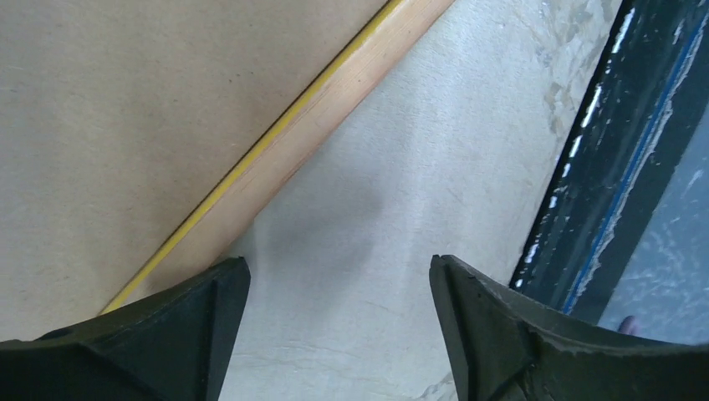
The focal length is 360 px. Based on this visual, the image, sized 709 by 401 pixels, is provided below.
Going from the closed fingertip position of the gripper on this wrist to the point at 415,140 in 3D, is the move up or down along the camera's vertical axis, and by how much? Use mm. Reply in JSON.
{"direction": "up", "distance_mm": 54}

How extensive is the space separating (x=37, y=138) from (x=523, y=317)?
0.143m

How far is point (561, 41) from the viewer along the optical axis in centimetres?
18.4

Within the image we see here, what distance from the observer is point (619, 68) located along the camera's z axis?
206 millimetres

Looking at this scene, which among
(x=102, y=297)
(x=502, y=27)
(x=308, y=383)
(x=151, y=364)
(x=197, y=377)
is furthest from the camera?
(x=308, y=383)

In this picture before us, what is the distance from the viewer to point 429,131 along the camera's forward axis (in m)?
0.168

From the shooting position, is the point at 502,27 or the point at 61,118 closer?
the point at 61,118

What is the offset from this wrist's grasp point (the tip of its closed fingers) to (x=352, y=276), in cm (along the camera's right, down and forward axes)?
(0.4, 1.0, 2.9)

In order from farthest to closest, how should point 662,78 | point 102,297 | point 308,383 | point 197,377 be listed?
point 662,78 → point 308,383 → point 102,297 → point 197,377

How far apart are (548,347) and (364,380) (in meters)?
0.168

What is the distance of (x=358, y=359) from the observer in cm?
20.1

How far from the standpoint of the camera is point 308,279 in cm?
16.6

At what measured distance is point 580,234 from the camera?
0.243 metres

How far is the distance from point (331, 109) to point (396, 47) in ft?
0.116

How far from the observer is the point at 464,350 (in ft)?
0.377

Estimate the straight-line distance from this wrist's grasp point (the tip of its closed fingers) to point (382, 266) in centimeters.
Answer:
4.1

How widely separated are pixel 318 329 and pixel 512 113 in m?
0.150

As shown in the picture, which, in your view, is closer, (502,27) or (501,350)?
(501,350)

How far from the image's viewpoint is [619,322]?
307 millimetres

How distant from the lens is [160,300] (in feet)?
0.311

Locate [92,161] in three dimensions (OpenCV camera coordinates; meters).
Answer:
(-0.085, -0.013, 0.113)

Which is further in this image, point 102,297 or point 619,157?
point 619,157

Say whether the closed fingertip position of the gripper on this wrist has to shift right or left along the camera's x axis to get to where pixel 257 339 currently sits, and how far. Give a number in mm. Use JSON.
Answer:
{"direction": "left", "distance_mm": 40}

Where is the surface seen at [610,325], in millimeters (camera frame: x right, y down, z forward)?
(213, 103, 301)

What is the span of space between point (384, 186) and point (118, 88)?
0.349ft

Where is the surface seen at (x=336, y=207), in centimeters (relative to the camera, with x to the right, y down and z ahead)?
(-1.0, 0.2, 15.8)

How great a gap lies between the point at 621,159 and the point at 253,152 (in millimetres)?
232
